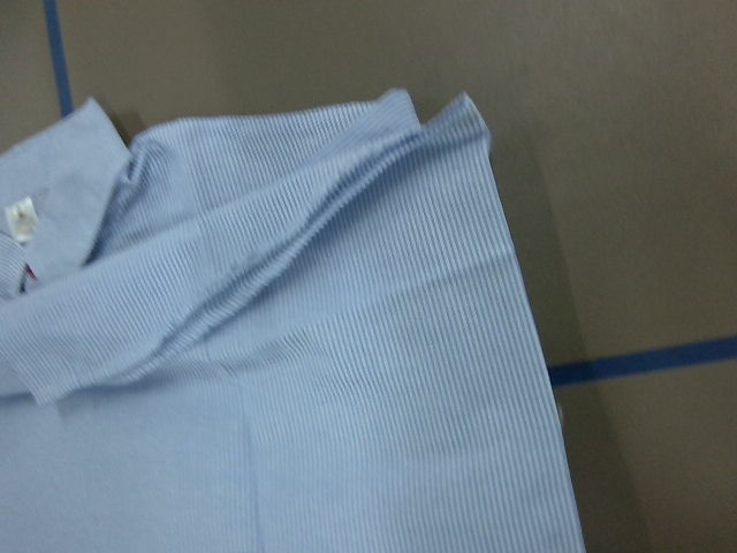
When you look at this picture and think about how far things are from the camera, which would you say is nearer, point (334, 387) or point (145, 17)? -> Point (334, 387).
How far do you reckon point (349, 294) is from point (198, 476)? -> 134 mm.
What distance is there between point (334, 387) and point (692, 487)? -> 168 mm.
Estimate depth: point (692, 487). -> 231 mm.
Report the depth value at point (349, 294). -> 271 mm.
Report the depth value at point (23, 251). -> 341 mm.
